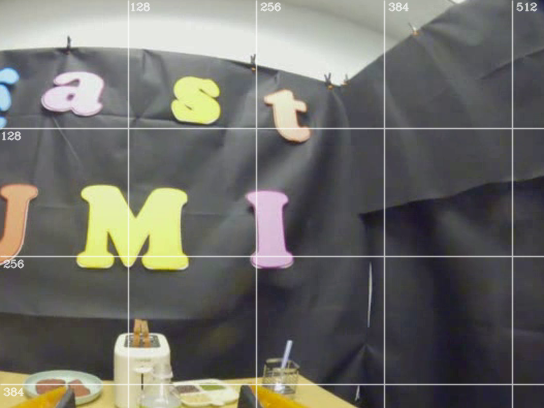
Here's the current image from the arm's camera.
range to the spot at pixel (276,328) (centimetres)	105.2
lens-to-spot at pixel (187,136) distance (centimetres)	112.9
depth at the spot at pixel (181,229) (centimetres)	101.2
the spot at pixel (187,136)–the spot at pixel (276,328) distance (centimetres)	81.0
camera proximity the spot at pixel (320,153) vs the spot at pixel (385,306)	spot at pixel (385,306)
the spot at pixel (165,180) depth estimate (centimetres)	104.8
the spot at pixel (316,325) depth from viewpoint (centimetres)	112.0
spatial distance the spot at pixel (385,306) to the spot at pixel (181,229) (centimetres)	80.9
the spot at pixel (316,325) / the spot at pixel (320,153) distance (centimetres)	74.7
